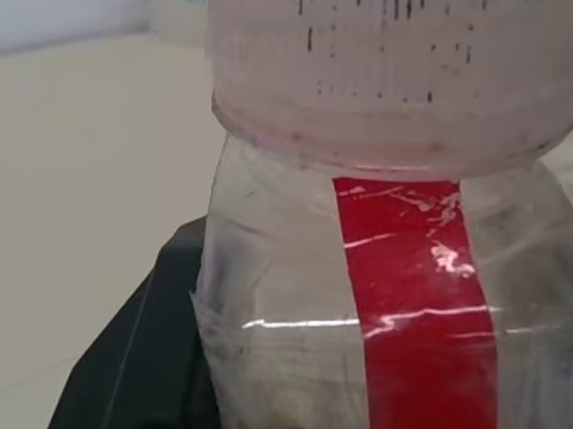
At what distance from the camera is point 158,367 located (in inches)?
2.52

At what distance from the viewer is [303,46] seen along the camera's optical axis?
0.186 feet

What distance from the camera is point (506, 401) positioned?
5.9 cm

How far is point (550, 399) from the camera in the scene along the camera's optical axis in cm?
6.0

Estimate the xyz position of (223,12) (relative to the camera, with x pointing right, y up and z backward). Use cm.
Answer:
(-0.6, 1.9, -6.1)

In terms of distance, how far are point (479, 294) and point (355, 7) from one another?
1.08 inches

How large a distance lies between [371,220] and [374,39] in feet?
0.06

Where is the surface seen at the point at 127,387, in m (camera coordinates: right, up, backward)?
(-0.014, -0.016, -0.062)

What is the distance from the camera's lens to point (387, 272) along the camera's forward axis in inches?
2.40

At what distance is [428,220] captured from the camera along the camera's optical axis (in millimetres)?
63

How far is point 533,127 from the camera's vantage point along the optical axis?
0.06 metres

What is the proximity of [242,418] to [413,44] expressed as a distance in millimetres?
37

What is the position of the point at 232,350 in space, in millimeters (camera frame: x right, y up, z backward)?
(-5, -12, -62)

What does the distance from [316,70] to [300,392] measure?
2.9 centimetres

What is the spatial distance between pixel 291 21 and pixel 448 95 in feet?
0.05

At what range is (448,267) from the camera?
0.06 m

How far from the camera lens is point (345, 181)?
0.210 feet
